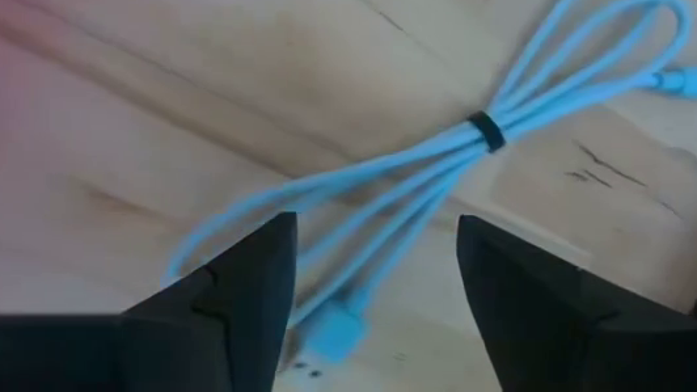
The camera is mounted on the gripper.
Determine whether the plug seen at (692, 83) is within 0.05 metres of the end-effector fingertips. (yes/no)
no
